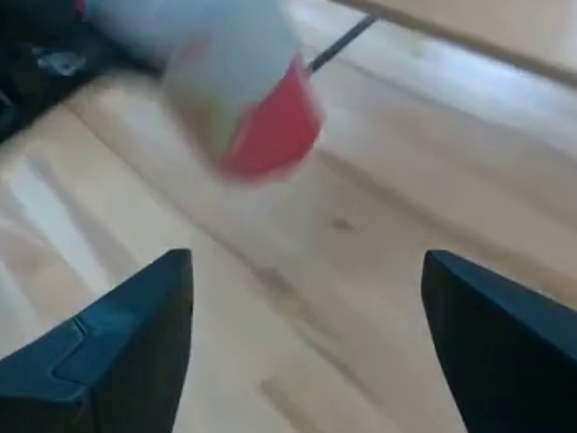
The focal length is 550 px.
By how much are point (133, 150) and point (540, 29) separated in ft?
1.236

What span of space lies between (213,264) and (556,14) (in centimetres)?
28.4

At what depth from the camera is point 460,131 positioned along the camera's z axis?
1.464 feet

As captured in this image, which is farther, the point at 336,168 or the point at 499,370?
the point at 336,168

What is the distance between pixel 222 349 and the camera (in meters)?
0.384

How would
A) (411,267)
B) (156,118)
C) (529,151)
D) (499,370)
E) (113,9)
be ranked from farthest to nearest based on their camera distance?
(156,118)
(529,151)
(411,267)
(113,9)
(499,370)

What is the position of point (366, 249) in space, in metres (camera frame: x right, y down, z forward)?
(0.056, 0.023, 0.403)

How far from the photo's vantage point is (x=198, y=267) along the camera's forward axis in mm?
429

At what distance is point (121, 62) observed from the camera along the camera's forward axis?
18.4 centimetres

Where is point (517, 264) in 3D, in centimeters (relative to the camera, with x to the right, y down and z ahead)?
(15.2, 3.1, 37.0)

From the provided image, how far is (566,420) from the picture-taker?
2.66 inches

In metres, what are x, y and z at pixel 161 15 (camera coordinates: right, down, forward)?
(-0.041, -0.065, 0.172)

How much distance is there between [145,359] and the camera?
75mm

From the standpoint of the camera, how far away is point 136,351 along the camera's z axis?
2.81 inches

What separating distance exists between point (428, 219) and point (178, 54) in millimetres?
269

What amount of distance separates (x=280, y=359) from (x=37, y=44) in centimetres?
25.4

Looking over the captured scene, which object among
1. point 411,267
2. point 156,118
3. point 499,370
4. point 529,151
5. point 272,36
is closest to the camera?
point 499,370

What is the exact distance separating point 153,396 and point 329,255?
332mm

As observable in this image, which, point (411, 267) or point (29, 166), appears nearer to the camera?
point (411, 267)

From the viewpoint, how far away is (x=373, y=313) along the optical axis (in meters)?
0.374

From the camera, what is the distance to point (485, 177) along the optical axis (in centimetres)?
41.5

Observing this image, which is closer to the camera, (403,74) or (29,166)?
(403,74)

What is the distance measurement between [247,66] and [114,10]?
51 millimetres
